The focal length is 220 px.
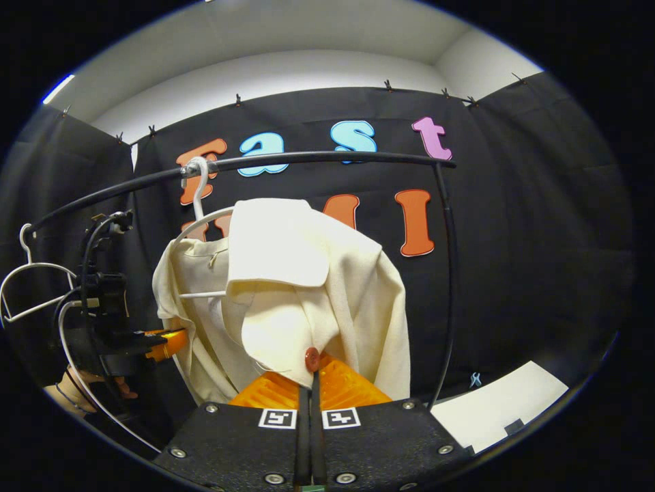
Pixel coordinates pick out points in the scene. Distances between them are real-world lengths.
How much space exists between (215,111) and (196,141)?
0.797 ft

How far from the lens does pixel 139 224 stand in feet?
2.850

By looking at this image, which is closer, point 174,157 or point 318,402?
point 318,402

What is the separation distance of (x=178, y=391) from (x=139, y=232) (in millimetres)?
1031

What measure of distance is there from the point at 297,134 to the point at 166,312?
1.015m

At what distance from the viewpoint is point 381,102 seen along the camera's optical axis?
949 mm

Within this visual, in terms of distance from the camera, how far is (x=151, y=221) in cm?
91.1

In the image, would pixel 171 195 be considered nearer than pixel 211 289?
No

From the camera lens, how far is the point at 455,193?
3.194 ft

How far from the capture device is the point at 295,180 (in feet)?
3.059

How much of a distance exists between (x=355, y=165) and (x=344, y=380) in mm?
988

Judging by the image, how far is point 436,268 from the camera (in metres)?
0.977

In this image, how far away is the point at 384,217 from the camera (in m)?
0.956

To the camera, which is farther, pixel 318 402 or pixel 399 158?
pixel 399 158

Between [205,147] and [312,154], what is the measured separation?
0.968 meters

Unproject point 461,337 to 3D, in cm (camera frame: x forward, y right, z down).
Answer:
(99.7, 81.2, 59.8)

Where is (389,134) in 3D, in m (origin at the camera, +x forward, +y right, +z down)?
(0.949, 0.330, -0.642)

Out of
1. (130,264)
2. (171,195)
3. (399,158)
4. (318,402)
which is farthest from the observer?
(171,195)

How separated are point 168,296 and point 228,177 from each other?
85.3 cm

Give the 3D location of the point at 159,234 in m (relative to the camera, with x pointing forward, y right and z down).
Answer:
(0.939, -0.921, -0.084)

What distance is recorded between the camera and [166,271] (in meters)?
0.258

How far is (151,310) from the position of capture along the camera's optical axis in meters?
0.796

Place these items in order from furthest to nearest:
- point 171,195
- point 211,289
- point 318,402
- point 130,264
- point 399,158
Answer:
point 171,195 > point 130,264 > point 399,158 > point 211,289 > point 318,402
